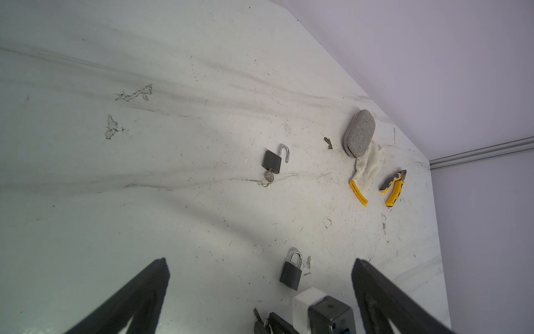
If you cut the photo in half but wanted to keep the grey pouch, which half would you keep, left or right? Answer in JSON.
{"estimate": "right"}
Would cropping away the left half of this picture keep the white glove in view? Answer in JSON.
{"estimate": "yes"}
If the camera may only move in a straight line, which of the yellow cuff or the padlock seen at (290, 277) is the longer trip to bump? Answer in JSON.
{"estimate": "the yellow cuff"}
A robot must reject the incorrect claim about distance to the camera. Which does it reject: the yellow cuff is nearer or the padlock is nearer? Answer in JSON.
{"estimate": "the yellow cuff is nearer"}
